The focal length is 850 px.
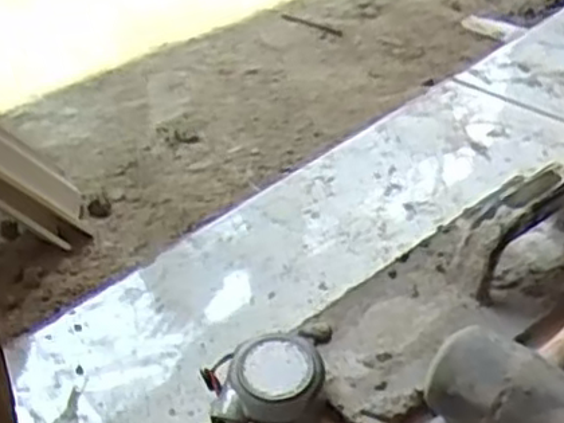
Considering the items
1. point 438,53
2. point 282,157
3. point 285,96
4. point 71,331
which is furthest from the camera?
point 438,53

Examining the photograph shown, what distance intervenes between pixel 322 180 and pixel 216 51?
44.7 cm

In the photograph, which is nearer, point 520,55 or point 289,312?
point 289,312

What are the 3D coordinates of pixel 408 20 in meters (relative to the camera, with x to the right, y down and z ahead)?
(0.177, -0.267, 1.199)

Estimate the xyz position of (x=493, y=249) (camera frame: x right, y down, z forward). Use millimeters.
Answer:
(144, 26, 587)

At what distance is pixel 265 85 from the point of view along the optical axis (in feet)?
3.452

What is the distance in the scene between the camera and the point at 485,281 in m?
0.594

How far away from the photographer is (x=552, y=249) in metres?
0.655

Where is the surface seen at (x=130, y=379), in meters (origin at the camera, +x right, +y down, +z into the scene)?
(-0.097, 0.108, 0.541)

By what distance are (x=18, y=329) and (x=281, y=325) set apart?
0.217m

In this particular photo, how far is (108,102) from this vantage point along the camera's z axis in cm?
100.3

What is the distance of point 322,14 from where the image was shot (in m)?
1.246

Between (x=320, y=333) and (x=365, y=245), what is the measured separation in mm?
124

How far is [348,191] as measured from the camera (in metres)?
0.726

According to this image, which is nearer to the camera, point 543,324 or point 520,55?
point 543,324

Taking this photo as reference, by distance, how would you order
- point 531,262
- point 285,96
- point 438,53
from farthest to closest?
point 438,53 → point 285,96 → point 531,262

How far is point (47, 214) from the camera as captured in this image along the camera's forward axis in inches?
28.95

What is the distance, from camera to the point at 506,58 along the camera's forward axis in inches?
37.36

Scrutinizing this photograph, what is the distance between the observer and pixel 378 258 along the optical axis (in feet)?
2.144

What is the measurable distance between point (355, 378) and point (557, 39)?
610 mm

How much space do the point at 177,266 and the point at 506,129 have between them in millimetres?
370

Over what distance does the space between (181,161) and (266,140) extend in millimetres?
100

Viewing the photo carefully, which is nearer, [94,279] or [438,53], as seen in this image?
[94,279]
